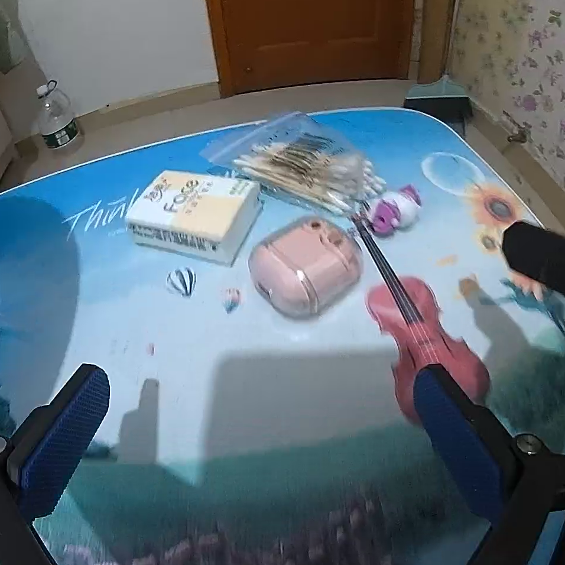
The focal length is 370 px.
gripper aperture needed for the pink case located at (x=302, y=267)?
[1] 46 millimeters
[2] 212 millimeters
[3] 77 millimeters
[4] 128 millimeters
[1] 46 millimeters
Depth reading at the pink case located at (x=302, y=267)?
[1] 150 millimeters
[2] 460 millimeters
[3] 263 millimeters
[1] 150 millimeters
